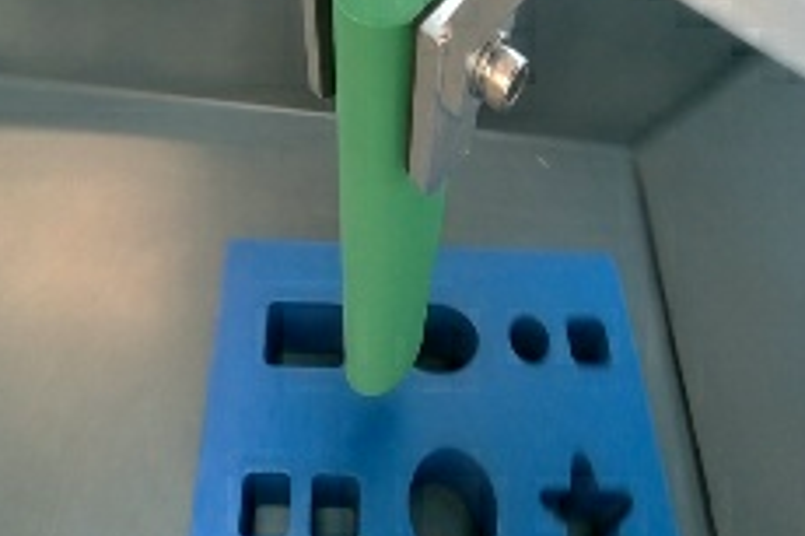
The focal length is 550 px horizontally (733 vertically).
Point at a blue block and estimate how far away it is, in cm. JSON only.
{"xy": [316, 495], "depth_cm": 27.9}
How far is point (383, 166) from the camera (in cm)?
14.4
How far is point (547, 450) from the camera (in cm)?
27.4
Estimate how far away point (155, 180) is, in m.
0.396
